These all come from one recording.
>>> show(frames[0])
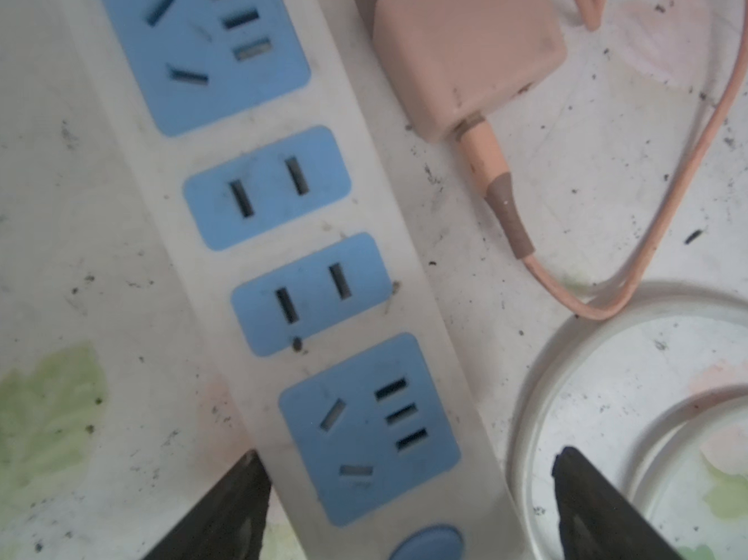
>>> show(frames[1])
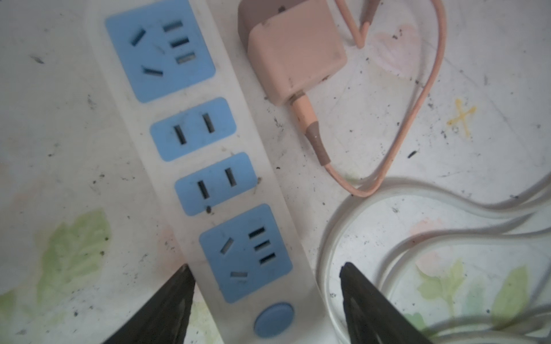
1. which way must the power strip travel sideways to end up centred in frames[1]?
right
